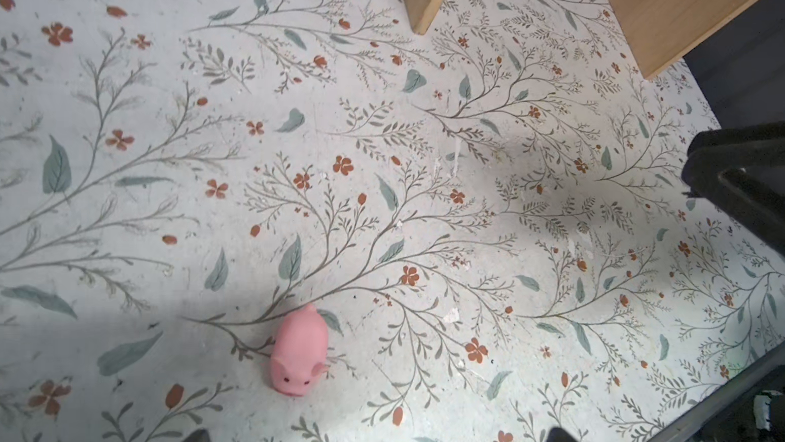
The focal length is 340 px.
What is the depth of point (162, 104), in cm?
23.1
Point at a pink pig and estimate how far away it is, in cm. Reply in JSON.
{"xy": [299, 355], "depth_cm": 19.1}
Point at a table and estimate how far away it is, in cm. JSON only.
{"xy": [48, 81], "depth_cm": 21.0}
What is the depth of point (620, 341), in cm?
32.1
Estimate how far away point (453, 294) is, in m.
0.269
